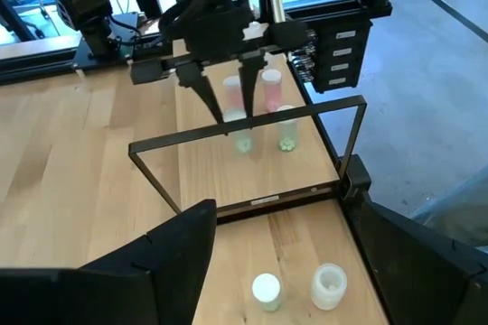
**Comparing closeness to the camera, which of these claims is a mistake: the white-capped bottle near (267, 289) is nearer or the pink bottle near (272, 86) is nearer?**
the pink bottle is nearer

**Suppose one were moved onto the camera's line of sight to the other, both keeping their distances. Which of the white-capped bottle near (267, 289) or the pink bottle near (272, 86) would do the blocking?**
the white-capped bottle

